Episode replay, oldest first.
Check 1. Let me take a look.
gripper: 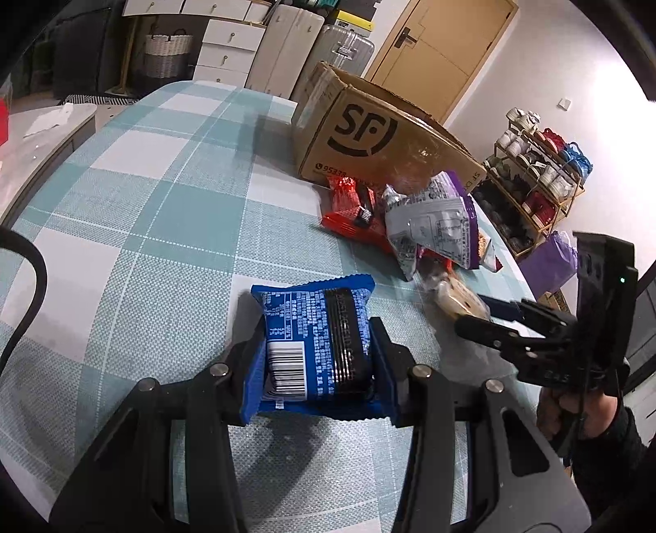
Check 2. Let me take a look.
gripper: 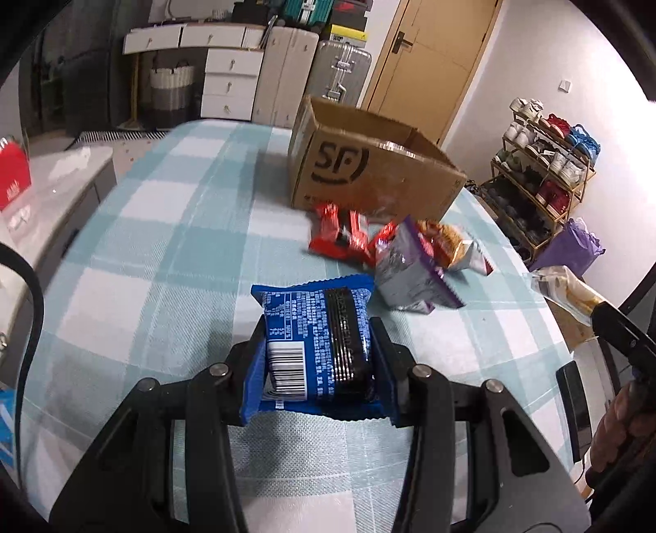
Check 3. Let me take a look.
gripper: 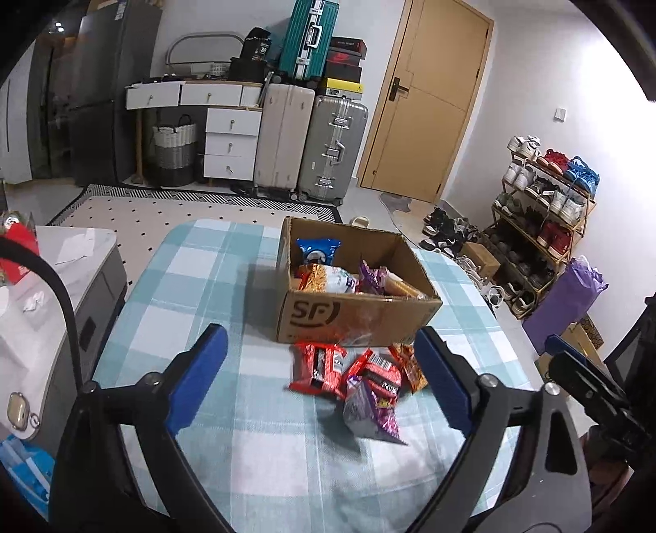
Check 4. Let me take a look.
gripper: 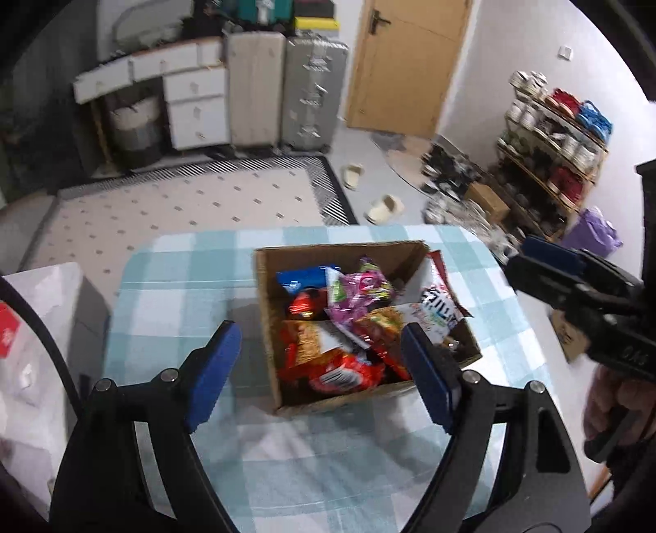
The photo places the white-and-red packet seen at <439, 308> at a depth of 0.29 m.
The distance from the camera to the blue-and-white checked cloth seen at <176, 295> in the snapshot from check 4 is 0.37 m.
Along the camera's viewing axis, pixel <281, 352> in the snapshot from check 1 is 0.10 m out.
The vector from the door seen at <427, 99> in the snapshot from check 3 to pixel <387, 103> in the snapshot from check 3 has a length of 0.47 m.
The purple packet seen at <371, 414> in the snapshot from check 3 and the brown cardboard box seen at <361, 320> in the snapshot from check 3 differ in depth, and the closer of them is the purple packet.
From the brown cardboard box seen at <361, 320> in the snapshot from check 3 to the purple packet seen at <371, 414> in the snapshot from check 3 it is 0.14 m.
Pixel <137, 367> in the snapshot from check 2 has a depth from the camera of 0.14 m.
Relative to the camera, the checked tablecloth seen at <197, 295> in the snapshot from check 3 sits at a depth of 0.40 m.
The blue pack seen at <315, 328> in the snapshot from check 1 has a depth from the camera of 0.10 m.
